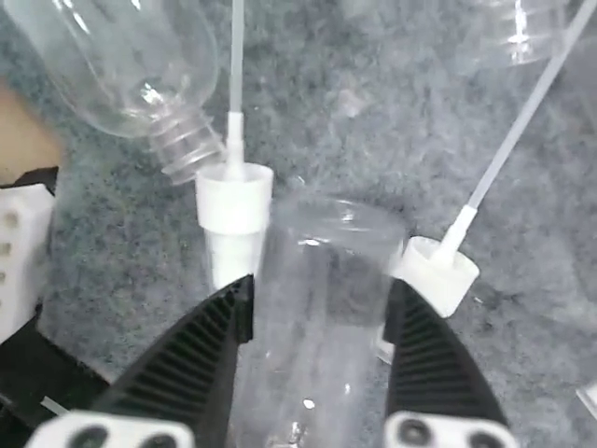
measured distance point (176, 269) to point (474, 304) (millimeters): 108
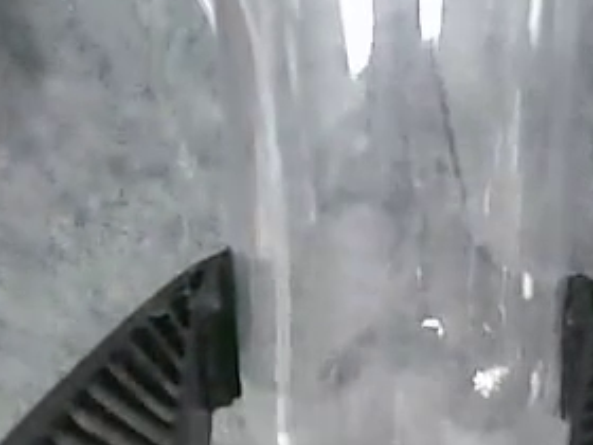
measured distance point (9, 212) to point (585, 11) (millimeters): 122
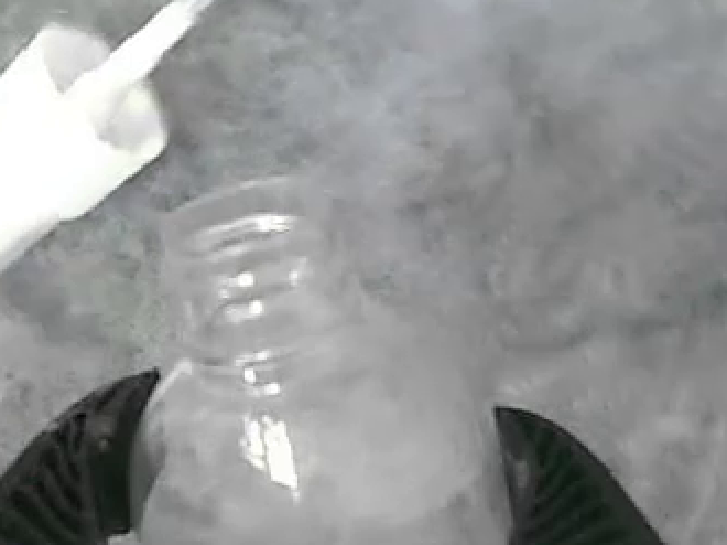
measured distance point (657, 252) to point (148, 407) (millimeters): 88
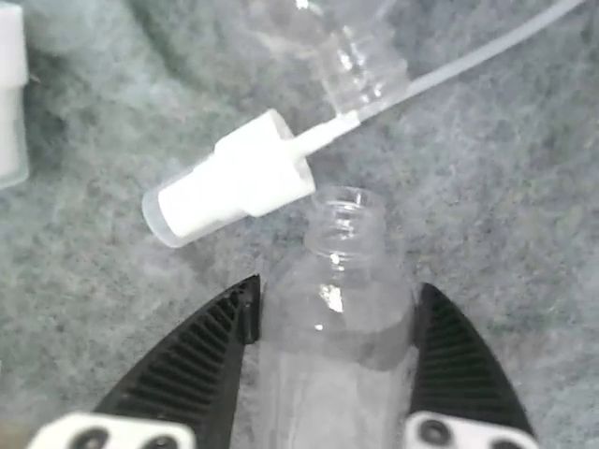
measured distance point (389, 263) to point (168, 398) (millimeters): 74
